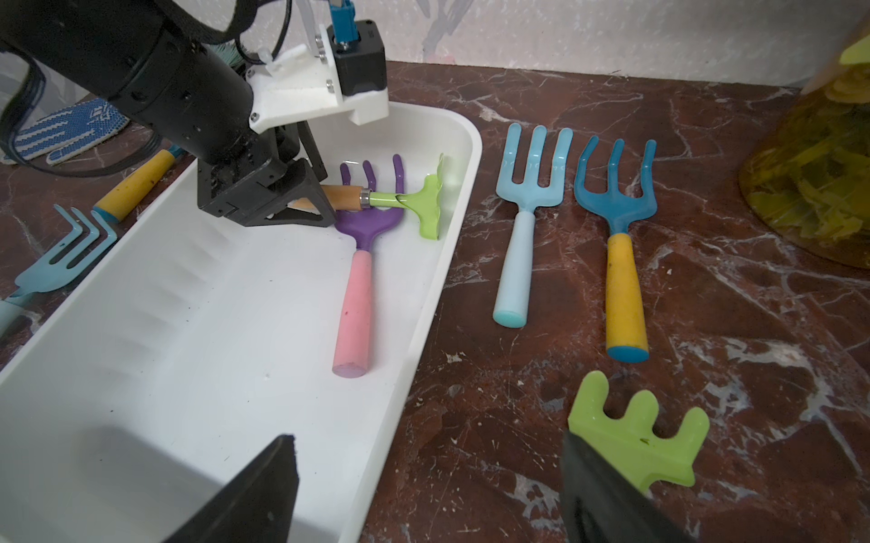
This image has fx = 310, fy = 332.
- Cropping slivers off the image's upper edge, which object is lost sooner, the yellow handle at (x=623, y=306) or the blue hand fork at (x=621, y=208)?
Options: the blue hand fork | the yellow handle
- the blue hand fork
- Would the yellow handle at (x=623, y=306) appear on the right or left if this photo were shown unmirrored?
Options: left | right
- right
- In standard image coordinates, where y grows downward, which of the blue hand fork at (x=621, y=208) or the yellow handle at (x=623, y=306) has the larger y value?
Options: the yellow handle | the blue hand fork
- the yellow handle
